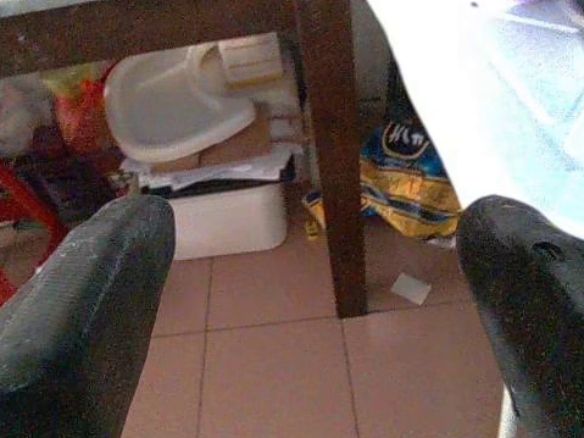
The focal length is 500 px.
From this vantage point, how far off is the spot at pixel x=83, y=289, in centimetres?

about 6.5cm

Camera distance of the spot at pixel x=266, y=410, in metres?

about 0.880m

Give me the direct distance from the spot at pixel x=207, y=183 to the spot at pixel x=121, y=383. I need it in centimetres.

about 91.4cm

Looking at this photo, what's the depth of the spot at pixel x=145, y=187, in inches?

about 38.8in

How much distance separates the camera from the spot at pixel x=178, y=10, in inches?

about 20.7in

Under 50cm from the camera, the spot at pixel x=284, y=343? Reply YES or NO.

NO

